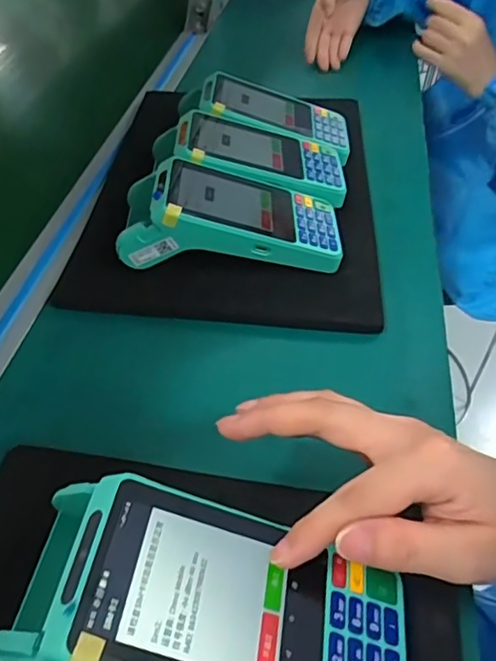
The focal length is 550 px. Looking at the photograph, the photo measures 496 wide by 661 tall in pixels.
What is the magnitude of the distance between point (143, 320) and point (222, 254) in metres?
0.077

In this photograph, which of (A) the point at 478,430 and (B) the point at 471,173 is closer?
(B) the point at 471,173

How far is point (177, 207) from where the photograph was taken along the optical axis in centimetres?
38.4

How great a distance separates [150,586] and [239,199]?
0.927 ft

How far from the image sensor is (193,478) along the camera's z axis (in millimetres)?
320

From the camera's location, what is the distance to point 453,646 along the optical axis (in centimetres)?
27.4

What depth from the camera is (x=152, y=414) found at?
0.345 meters

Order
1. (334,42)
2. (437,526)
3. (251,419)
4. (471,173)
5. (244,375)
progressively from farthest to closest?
(471,173), (334,42), (244,375), (251,419), (437,526)

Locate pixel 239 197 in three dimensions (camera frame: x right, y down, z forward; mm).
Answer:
(-7, -105, 424)

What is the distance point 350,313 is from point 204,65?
0.578m

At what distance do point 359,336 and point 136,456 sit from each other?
0.584 ft

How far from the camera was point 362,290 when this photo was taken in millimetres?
420

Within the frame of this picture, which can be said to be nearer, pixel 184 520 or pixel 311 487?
pixel 184 520

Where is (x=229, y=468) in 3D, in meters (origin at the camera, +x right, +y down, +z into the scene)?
(-0.011, 0.078, 0.322)

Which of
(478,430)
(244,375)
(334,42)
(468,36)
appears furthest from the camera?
(478,430)

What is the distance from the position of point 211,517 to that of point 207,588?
29 millimetres

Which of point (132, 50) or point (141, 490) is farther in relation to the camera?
point (132, 50)

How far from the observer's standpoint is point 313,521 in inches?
9.56

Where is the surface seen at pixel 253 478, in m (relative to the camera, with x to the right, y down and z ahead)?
(0.003, 0.083, 0.319)

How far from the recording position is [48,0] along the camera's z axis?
119.7 cm

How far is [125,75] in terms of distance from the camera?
2.770ft

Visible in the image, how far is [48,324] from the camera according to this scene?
389 mm

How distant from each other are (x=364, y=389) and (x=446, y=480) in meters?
0.133
